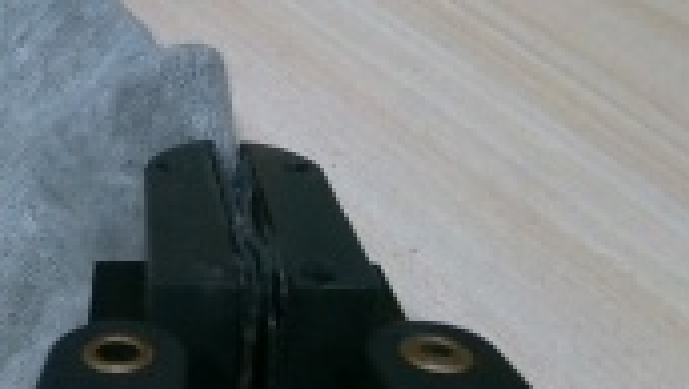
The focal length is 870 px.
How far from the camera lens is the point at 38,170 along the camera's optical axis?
0.439 feet

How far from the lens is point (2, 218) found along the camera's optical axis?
12.8 centimetres

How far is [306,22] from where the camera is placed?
21.8 cm

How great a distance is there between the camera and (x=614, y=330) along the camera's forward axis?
0.609 feet

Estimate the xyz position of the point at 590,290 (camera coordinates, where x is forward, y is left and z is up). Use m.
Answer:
(0.189, -0.047, -0.019)

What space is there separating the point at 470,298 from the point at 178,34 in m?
0.094

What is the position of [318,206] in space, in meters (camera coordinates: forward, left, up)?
(0.090, 0.003, -0.001)

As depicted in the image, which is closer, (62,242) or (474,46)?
(62,242)

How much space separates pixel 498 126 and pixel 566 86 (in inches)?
0.79

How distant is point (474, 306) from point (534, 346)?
0.043 ft

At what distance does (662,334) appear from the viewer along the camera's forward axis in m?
0.186

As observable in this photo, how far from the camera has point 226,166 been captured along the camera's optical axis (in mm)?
110

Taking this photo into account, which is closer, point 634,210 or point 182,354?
point 182,354

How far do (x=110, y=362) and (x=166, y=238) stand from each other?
0.016m

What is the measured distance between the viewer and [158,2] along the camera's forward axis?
219 millimetres

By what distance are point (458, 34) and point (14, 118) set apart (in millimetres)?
118

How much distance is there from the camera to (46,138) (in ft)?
0.438

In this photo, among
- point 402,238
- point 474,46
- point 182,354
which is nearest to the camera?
point 182,354

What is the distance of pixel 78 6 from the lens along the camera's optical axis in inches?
5.96

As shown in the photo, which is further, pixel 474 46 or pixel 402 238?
pixel 474 46

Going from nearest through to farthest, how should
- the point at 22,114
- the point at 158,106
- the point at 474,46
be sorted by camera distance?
the point at 158,106, the point at 22,114, the point at 474,46

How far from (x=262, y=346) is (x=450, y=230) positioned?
0.116 metres

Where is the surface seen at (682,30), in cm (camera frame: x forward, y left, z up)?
(22.5, -7.7, 3.9)
